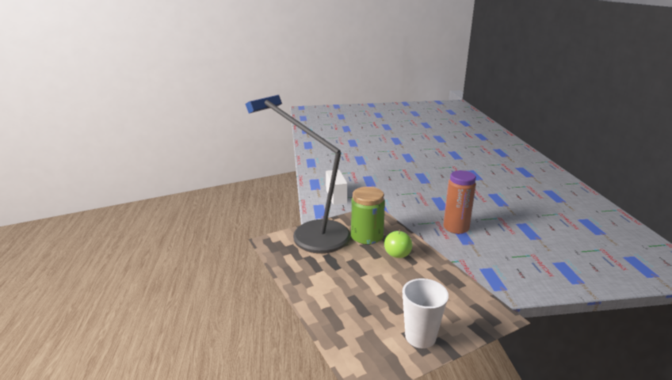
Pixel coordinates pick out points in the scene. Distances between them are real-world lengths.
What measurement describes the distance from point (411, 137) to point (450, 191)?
2.330 feet

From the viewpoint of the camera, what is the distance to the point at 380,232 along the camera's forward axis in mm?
1054

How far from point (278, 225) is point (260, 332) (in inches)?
38.17

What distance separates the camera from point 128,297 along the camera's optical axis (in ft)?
7.524

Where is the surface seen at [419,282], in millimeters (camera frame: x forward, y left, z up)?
(780, -149, -164)

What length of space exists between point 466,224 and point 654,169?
0.490 meters

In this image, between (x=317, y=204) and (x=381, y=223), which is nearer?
(x=381, y=223)

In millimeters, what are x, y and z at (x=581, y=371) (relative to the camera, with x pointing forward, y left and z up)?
(1426, -797, -591)

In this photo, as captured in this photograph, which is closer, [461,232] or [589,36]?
[461,232]

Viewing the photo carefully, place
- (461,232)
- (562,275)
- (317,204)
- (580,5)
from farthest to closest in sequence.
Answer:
(580,5), (317,204), (461,232), (562,275)

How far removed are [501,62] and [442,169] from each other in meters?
0.681

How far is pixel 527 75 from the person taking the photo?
163.7 cm

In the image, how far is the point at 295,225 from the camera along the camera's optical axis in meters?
2.931

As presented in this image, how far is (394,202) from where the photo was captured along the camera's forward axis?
125.4cm

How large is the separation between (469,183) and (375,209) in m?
0.233

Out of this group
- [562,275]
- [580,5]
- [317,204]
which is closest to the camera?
[562,275]

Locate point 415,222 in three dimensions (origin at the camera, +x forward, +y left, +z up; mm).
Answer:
(1152, -209, -86)

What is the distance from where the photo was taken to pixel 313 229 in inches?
42.96

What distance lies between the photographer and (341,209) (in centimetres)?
121.9

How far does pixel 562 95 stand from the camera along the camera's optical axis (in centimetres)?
143.8

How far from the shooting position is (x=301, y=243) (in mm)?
1036

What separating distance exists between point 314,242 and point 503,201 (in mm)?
580

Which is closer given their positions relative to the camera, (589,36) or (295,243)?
(295,243)
